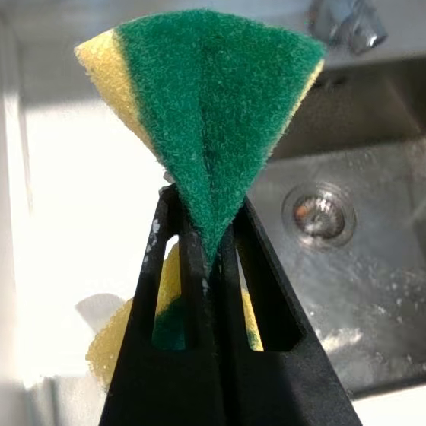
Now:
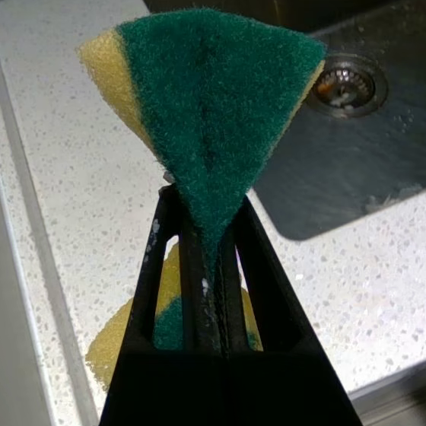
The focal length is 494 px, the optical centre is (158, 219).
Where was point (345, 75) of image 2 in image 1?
[323, 204]
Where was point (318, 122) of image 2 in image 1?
[289, 242]
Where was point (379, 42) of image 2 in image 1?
[360, 180]
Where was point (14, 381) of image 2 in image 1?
out of view
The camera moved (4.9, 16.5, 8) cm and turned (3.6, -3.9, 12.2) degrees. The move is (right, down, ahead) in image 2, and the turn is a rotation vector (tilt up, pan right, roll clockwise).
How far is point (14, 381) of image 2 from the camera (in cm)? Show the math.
Same point in image 1: out of view, so can't triangulate
Estimated depth: about 22.9 cm
